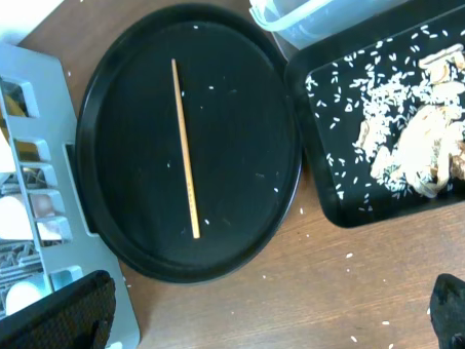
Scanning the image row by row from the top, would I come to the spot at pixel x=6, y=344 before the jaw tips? no
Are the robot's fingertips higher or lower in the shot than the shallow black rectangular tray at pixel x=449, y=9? lower
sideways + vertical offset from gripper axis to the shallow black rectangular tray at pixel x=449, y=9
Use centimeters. right: 17.0 cm, up: 7.8 cm
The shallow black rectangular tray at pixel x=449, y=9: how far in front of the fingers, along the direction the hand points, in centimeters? 28.4 cm
